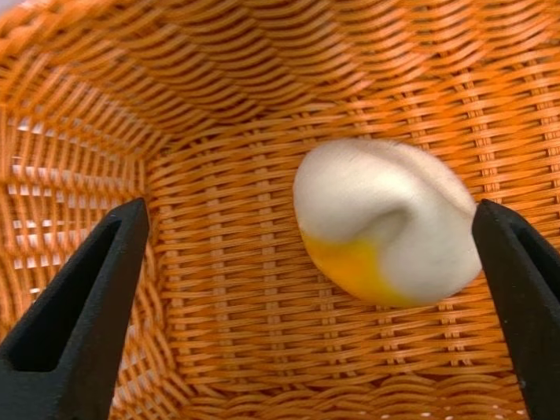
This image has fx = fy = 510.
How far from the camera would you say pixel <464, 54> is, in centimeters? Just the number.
20.1
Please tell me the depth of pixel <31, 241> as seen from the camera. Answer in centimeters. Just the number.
19.3
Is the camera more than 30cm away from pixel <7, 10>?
No.
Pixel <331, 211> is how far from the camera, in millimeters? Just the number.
184
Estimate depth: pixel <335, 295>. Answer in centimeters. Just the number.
21.5
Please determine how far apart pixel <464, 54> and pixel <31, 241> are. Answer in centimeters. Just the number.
18.1
